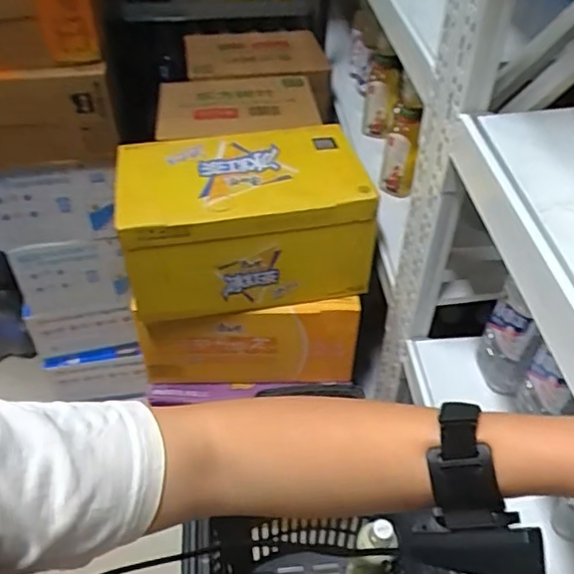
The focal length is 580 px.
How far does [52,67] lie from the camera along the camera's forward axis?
1177 mm

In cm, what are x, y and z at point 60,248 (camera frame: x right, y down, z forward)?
(-56.4, -9.5, 145.0)

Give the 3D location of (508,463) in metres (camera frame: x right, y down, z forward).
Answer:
(0.118, 0.094, 0.311)

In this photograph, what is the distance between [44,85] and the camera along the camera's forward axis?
114.2 centimetres

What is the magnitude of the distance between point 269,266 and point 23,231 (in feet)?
2.432

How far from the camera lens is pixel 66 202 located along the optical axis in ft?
4.462

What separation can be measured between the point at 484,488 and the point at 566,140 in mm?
395

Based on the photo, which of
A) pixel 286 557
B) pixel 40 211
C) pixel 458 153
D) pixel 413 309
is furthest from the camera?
pixel 40 211

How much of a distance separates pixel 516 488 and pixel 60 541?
242mm

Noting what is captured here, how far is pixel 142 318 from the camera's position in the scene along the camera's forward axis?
0.991 m

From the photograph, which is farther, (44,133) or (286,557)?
(44,133)

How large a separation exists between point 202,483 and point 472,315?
102.3 cm

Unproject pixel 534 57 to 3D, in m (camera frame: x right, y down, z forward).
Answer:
(0.277, -0.257, 0.651)

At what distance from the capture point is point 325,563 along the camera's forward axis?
107.2cm

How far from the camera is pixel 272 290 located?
3.265 feet

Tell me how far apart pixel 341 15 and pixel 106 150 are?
2.846 ft

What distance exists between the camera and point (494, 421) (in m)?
0.328

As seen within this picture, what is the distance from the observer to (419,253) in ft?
2.558

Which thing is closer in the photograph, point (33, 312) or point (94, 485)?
point (94, 485)

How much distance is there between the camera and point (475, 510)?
0.329 metres

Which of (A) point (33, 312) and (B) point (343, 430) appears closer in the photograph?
(B) point (343, 430)

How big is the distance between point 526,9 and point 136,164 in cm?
70.1

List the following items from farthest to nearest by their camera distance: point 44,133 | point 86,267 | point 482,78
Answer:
point 86,267 > point 44,133 > point 482,78
